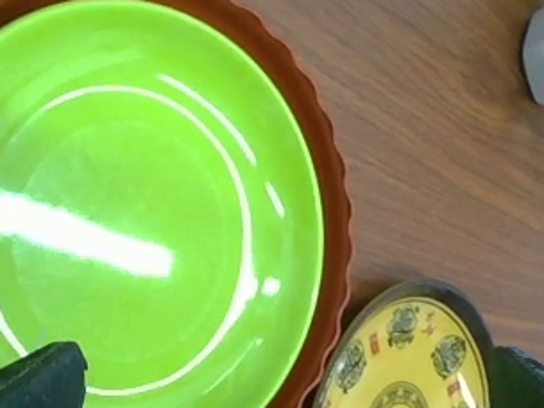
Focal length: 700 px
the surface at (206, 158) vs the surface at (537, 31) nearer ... the surface at (206, 158)
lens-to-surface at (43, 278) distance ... 214 millimetres
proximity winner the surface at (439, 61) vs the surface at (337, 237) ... the surface at (337, 237)
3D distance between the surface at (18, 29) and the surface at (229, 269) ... 109 millimetres
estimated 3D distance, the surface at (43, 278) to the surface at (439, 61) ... 238 millimetres
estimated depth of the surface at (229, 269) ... 259 millimetres
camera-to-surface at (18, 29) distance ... 197 millimetres
